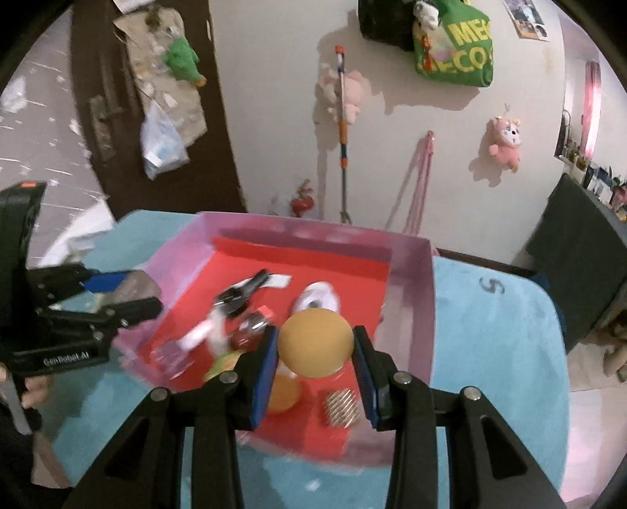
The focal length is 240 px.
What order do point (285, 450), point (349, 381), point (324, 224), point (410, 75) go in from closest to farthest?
point (285, 450), point (349, 381), point (324, 224), point (410, 75)

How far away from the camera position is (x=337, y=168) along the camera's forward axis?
3.763ft

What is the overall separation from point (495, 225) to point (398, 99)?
2.709 feet

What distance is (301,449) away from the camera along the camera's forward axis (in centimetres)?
16.0

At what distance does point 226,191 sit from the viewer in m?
1.312

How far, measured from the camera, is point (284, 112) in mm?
999

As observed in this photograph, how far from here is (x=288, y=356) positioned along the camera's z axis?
10.5 centimetres

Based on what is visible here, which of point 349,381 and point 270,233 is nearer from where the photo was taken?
point 349,381

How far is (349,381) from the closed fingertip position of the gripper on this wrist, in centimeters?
10.7

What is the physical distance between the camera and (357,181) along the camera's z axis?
1161mm

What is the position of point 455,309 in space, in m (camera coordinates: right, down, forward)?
(0.171, 0.045, 0.252)

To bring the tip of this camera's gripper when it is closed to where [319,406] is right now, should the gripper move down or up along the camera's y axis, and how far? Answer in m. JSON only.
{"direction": "down", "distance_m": 0.084}

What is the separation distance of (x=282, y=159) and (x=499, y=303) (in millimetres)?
1233

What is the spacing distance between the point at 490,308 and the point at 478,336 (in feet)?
0.166

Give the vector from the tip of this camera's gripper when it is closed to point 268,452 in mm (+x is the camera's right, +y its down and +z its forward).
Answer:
(-41, 122, 35)

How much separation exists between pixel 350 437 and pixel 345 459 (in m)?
0.025

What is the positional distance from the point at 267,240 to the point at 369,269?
0.138m

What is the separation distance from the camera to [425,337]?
7.20 inches

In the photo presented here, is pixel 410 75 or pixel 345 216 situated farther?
pixel 345 216

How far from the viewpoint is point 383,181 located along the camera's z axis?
1.114 meters

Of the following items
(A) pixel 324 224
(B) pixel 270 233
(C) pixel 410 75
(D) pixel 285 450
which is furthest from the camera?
(C) pixel 410 75

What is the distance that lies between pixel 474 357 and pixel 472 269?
0.142 metres

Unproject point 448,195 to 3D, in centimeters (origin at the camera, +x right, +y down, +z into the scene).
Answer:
(67.0, -38.3, 102.8)

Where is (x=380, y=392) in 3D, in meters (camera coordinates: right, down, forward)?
(0.022, 0.040, 0.069)

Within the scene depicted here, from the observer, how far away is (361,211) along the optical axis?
4.203 feet

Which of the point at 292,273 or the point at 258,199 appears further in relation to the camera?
the point at 258,199

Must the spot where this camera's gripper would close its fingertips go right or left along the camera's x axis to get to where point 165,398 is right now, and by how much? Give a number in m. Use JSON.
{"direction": "left", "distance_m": 0.049}
